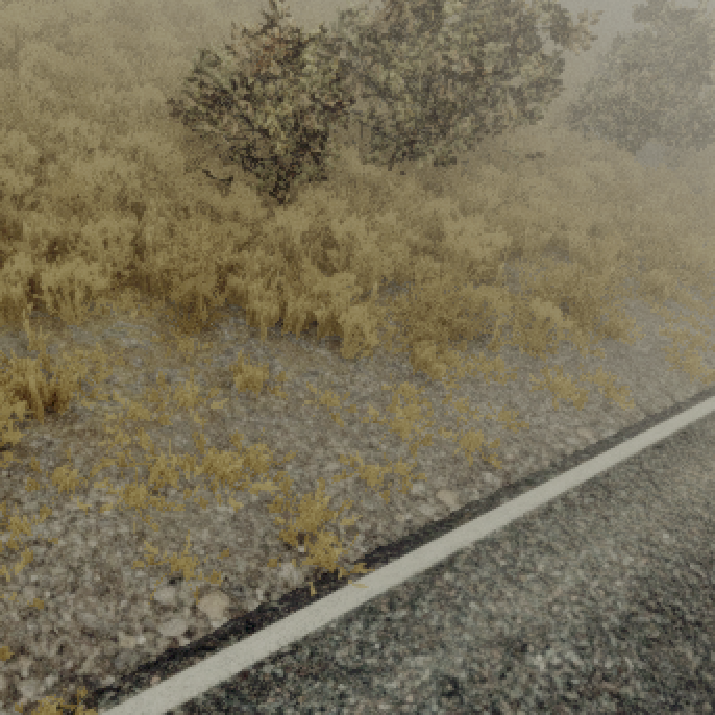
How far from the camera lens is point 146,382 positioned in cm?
550

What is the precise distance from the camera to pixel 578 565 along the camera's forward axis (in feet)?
17.2

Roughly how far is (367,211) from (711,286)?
6.47m

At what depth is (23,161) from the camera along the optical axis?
717cm

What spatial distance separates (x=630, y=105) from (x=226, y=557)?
1766 centimetres

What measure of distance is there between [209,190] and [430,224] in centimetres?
348

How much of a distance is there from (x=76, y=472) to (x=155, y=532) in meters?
0.67

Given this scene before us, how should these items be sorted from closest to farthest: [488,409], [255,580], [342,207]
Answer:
1. [255,580]
2. [488,409]
3. [342,207]

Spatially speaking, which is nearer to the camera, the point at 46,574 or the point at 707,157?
the point at 46,574

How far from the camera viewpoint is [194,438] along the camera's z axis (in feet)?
16.8

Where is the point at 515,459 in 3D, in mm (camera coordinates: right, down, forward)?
(1506, 1011, 6385)

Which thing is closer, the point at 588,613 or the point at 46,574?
the point at 46,574

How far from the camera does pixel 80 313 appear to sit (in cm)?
578

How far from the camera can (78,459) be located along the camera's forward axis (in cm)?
460

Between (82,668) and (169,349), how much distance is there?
2.99 m

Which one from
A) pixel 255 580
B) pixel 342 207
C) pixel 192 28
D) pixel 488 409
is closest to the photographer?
pixel 255 580

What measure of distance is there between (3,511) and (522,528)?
12.7ft

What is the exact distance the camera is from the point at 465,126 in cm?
1137

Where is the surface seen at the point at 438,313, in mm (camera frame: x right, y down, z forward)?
(890, -437, 7637)

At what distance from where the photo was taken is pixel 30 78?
9.14m

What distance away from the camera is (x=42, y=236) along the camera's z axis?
21.4 feet

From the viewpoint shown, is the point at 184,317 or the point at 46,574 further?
the point at 184,317

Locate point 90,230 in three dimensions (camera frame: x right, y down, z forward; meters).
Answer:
(-2.59, -1.18, 6.55)
